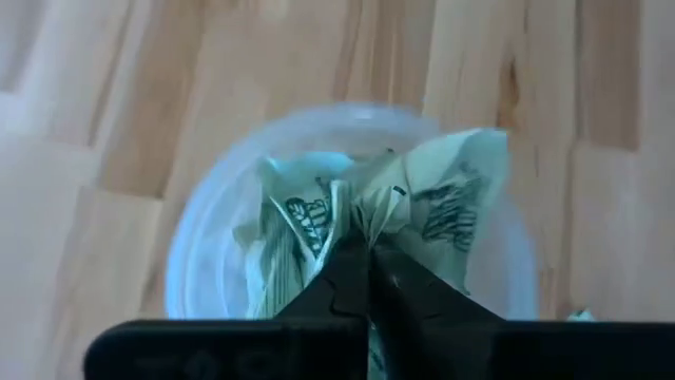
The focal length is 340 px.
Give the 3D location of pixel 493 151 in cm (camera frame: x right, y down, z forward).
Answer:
(4.6, -1.3, 10.3)

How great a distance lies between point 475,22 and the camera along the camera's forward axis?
0.208 metres

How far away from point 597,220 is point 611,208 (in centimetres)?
1.1

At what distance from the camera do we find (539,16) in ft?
0.694

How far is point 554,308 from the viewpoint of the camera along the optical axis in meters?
0.185

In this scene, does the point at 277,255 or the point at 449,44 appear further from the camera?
the point at 449,44

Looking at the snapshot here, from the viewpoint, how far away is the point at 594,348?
35 millimetres

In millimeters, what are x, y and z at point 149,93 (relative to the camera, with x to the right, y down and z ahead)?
(-106, -56, 189)

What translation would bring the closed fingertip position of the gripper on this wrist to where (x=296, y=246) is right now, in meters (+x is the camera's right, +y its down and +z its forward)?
(-0.024, -0.002, 0.000)

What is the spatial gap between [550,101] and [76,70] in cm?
27.4

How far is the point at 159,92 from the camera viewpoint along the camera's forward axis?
190 mm

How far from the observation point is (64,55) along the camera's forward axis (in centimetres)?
19.0

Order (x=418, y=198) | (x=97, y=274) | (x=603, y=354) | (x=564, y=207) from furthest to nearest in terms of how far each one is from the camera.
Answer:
(x=564, y=207), (x=97, y=274), (x=418, y=198), (x=603, y=354)

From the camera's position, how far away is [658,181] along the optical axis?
0.656 ft

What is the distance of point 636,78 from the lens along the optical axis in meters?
0.209

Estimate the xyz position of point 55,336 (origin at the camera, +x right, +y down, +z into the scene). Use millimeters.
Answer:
(-141, 71, 168)

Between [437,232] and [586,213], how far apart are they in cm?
14.3

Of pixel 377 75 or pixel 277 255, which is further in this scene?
pixel 377 75

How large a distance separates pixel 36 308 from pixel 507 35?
30.1 centimetres

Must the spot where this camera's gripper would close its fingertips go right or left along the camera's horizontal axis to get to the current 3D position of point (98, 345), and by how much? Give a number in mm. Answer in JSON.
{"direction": "left", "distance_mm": 35}

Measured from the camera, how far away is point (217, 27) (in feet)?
0.649

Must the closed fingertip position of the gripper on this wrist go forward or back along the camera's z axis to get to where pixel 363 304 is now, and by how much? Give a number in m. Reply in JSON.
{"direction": "back", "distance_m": 0.045}

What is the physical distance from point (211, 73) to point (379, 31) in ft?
0.332

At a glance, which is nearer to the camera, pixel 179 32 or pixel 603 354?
pixel 603 354

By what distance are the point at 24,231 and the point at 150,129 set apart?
8.1 centimetres

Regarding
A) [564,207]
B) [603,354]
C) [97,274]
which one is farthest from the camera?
[564,207]

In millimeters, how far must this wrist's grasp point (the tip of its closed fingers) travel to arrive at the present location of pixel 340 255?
25
